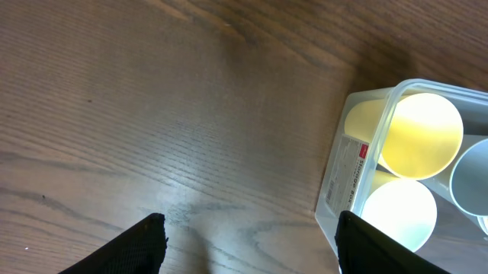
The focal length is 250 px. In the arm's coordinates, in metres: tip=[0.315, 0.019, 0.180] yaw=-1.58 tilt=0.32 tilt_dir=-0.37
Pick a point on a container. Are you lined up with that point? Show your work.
Container: at (354, 153)
Going straight down, the gripper lands at: (225, 140)
Error right in the picture ≈ 0.118 m
Error up in the picture ≈ -0.002 m
Picture right, in the arm's axes = (cos(yaw), sin(yaw)) = (cos(-1.58), sin(-1.58)) = (-0.009, -1.000)
Picture up, in the arm's axes = (-sin(yaw), cos(yaw)) = (1.000, -0.009)
Move = error right × picture right + error up × picture up = 0.118 × (-0.009, -1.000) + (-0.002) × (1.000, -0.009) = (-0.003, -0.118) m
Goal = tip + move = (0.315, 0.019) + (-0.003, -0.118) = (0.312, -0.099) m
Length of the move = √((-0.003)² + (-0.118)²) = 0.118 m
Lined up (within 0.02 m)? 0.118 ≥ 0.02, so no
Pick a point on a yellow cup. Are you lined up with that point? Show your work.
Yellow cup: at (424, 138)
Going straight down, the gripper lands at: (225, 140)
Error right in the picture ≈ 0.186 m
Error up in the picture ≈ 0.013 m
Picture right, in the arm's axes = (cos(yaw), sin(yaw)) = (cos(-1.58), sin(-1.58)) = (-0.009, -1.000)
Picture up, in the arm's axes = (-sin(yaw), cos(yaw)) = (1.000, -0.009)
Move = error right × picture right + error up × picture up = 0.186 × (-0.009, -1.000) + 0.013 × (1.000, -0.009) = (0.011, -0.186) m
Goal = tip + move = (0.315, 0.019) + (0.011, -0.186) = (0.326, -0.167) m
Length of the move = √(0.011² + (-0.186)²) = 0.186 m
Lined up (within 0.02 m)? 0.186 ≥ 0.02, so no
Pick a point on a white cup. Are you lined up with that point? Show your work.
White cup: at (460, 183)
Going straight down, the gripper lands at: (225, 140)
Error right in the picture ≈ 0.221 m
Error up in the picture ≈ -0.031 m
Picture right, in the arm's axes = (cos(yaw), sin(yaw)) = (cos(-1.58), sin(-1.58)) = (-0.009, -1.000)
Picture up, in the arm's axes = (-sin(yaw), cos(yaw)) = (1.000, -0.009)
Move = error right × picture right + error up × picture up = 0.221 × (-0.009, -1.000) + (-0.031) × (1.000, -0.009) = (-0.033, -0.221) m
Goal = tip + move = (0.315, 0.019) + (-0.033, -0.221) = (0.282, -0.202) m
Length of the move = √((-0.033)² + (-0.221)²) = 0.223 m
Lined up (within 0.02 m)? 0.223 ≥ 0.02, so no
